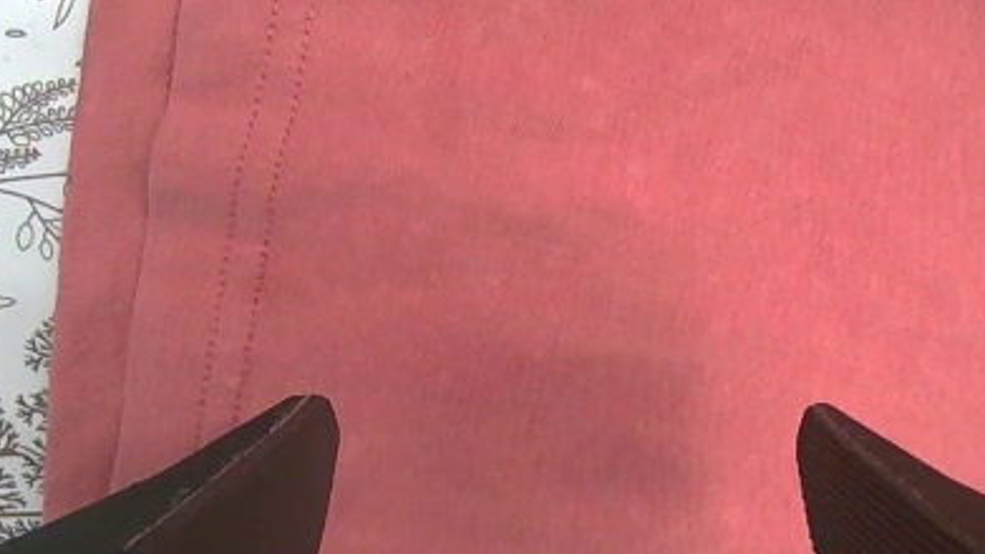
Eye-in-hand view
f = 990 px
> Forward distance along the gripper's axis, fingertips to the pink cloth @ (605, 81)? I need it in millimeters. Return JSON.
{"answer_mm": 62}
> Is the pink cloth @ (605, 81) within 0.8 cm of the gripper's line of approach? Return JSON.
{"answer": false}
